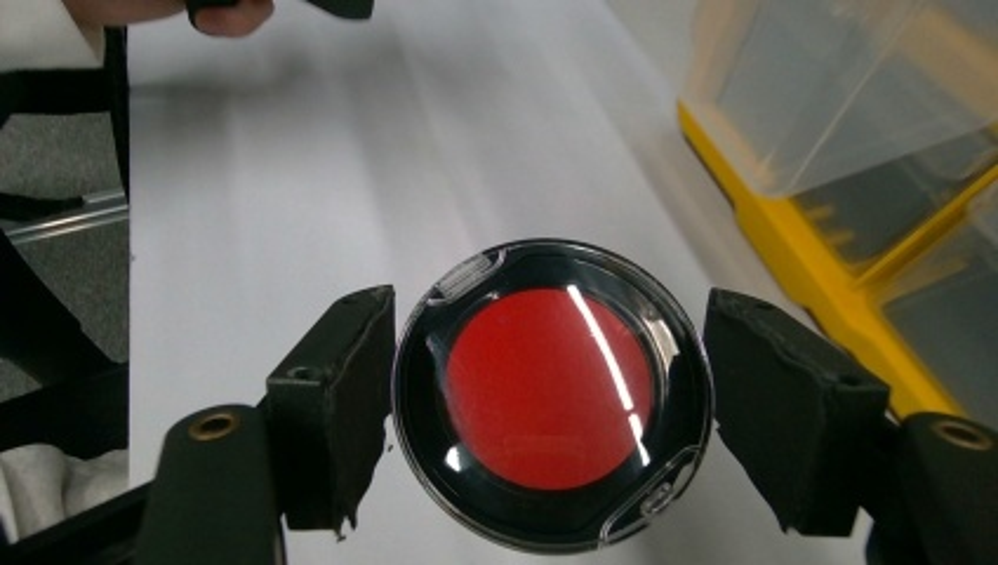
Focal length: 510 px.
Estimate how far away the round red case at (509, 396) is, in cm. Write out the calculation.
True size ~ 5.0 cm
Edges: (394, 396), (712, 396)
Size in pixels = 712 - 394 = 318 px
Distance from the camera = focal length * true size / size in pixels = 510 * 5.0 / 318 = 8.0 cm
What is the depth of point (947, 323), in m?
0.189
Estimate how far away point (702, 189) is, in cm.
27.6
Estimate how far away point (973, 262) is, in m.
0.173
